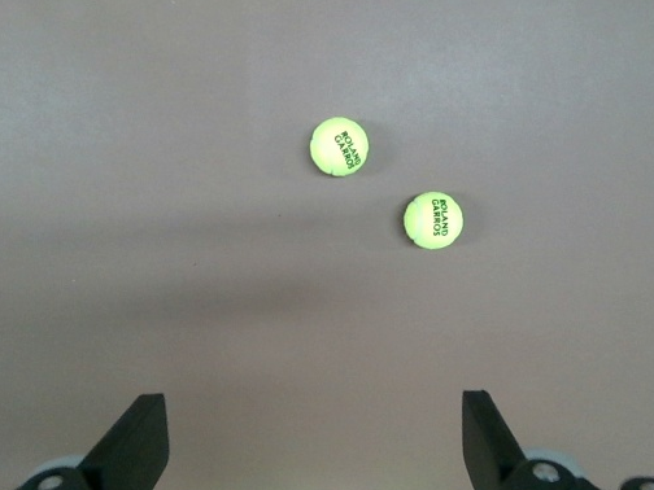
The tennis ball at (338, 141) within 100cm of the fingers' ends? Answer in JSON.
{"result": true}

